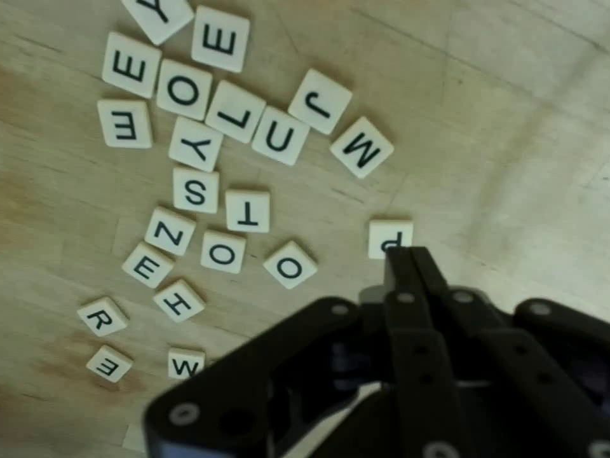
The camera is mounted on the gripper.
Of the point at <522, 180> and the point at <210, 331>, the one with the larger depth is the point at <210, 331>.
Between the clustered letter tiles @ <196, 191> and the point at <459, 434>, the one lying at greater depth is the clustered letter tiles @ <196, 191>.
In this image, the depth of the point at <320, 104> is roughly 175 mm.
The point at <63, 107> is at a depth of 189 mm.
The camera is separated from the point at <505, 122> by 177 mm.
